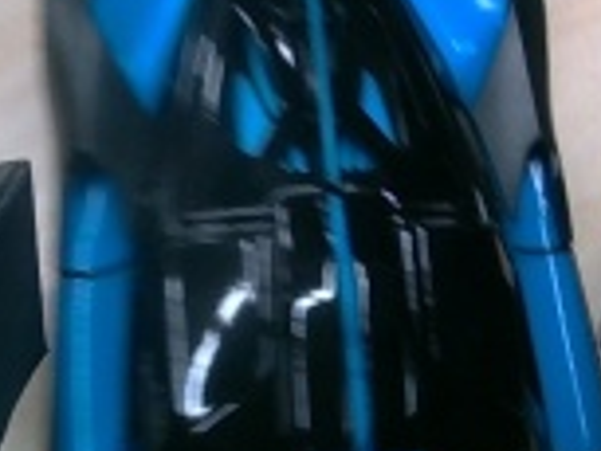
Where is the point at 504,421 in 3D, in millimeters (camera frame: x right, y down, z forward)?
(19, 18, 82)

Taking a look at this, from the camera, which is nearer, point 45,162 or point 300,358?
point 300,358

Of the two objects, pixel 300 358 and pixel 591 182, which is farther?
pixel 591 182

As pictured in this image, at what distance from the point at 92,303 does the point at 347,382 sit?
1.01 inches

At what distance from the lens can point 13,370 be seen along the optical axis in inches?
3.38

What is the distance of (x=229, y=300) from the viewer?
0.080 metres

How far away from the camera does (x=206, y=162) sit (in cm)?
8.4

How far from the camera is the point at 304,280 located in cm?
8.1

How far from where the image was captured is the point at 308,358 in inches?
3.11

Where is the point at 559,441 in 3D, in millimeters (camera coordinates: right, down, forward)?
(24, 20, 83)

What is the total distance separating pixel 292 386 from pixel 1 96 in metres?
0.074

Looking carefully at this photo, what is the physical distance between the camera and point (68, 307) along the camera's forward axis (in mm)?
83

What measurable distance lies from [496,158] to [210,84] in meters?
0.032

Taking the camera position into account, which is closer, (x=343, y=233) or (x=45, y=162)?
(x=343, y=233)

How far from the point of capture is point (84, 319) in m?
0.083

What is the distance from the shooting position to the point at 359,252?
0.269ft

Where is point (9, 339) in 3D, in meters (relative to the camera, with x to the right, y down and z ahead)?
(-0.029, 0.011, 0.084)

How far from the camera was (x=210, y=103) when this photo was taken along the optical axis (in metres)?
0.086

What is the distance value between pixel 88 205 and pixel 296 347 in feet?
0.083
